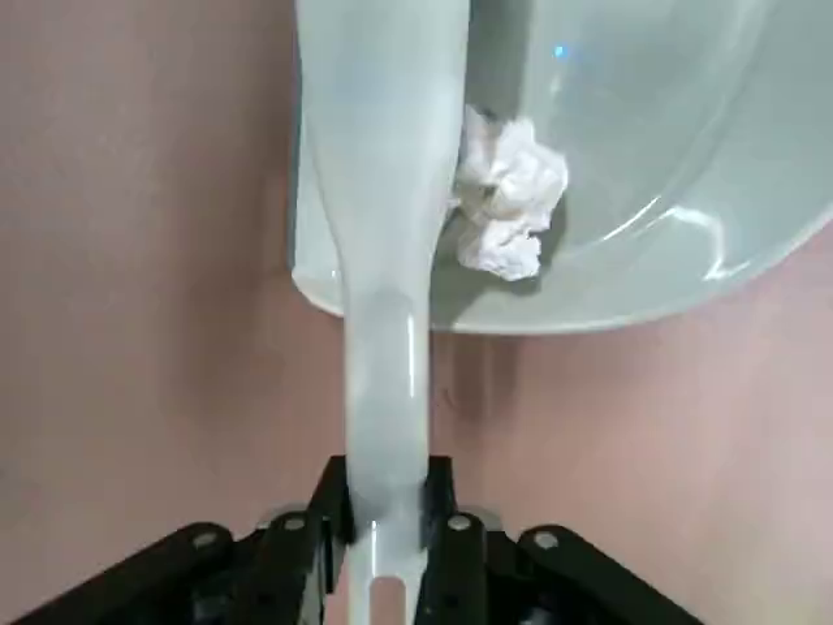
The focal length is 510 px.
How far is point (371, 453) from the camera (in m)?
0.132
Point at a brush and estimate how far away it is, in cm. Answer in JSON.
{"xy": [384, 249], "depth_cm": 12.6}
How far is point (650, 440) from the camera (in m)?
0.257
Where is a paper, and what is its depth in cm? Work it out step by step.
Location: (508, 195)
Edges: (497, 276), (520, 118)
Apparent span = sqrt((520 - 497)^2 + (276 - 118)^2) = 160 px
Actual span: about 5.3 cm
Depth = focal length * actual span / apparent span = 510 * 5.3 / 160 = 16.9 cm
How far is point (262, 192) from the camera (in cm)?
18.5
